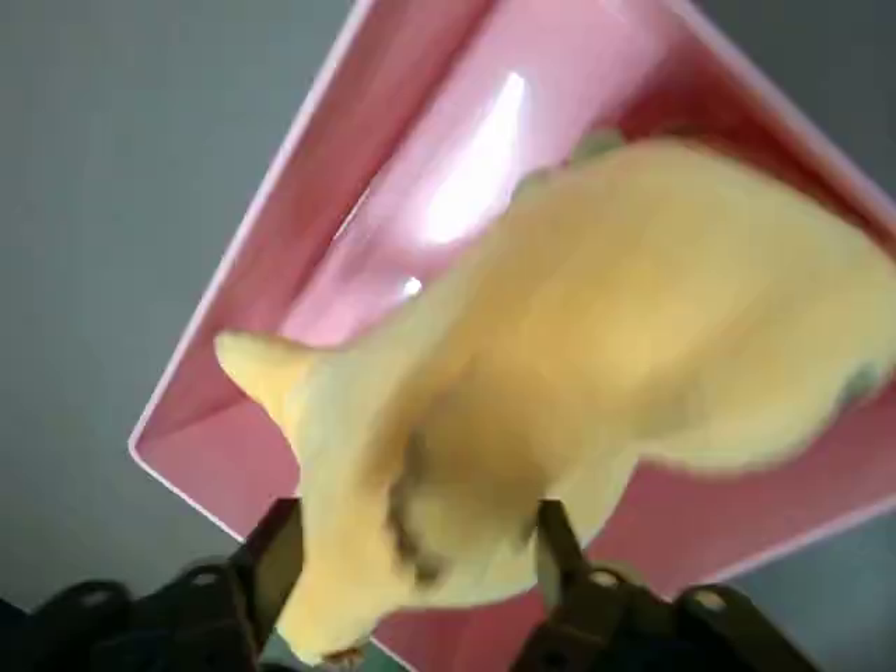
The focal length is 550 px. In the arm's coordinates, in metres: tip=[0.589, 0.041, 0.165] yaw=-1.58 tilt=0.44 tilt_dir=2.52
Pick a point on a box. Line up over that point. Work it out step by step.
Box: pixel (440, 101)
Where the gripper would land: (421, 519)
Error right in the picture ≈ -0.043 m, ignoring height (the point only appears right of the landing spot because of the viewpoint)
Error up in the picture ≈ 0.100 m
Picture right, in the arm's axes = (cos(yaw), sin(yaw)) = (cos(-1.58), sin(-1.58)) = (-0.009, -1.000)
Picture up, in the arm's axes = (-sin(yaw), cos(yaw)) = (1.000, -0.009)
Move = error right × picture right + error up × picture up = -0.043 × (-0.009, -1.000) + 0.100 × (1.000, -0.009) = (0.100, 0.042) m
Target = tip + move = (0.589, 0.041) + (0.100, 0.042) = (0.689, 0.083) m
Distance to move = √(0.100² + 0.042²) = 0.108 m
Lined up before the move (within 0.02 m)? 0.108 ≥ 0.02, so no
